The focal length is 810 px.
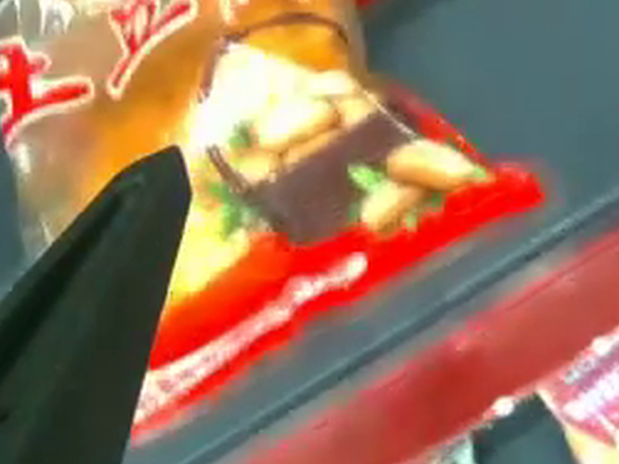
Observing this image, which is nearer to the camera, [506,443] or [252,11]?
[252,11]

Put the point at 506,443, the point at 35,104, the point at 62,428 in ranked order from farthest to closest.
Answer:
the point at 506,443 > the point at 35,104 > the point at 62,428

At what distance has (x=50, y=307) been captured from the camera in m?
0.097

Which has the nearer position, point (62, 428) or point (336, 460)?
point (62, 428)

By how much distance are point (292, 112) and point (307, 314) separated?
0.072m

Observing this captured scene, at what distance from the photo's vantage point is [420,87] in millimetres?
333

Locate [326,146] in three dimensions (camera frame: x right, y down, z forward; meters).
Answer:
(0.006, -0.028, 0.265)

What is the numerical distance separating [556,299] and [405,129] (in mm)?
76

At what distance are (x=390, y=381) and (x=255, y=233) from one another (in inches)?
2.64

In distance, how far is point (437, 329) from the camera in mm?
271

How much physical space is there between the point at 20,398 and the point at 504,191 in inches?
8.32

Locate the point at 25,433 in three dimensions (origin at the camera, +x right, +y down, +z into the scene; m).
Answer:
(-0.026, 0.019, 0.081)

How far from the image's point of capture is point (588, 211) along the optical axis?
268mm

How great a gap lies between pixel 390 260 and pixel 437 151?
4.2 cm

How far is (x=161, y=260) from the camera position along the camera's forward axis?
0.117 metres

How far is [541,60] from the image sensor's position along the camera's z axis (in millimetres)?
311

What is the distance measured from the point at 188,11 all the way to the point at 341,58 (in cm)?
5.4

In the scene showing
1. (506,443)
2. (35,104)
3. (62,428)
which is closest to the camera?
(62,428)

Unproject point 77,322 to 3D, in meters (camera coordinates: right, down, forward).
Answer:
(-0.025, 0.010, 0.094)

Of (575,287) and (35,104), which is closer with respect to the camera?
(575,287)

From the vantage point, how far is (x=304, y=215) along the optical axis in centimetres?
27.2

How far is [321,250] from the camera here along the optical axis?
0.278 metres

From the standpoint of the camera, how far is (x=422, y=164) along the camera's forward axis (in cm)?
26.4
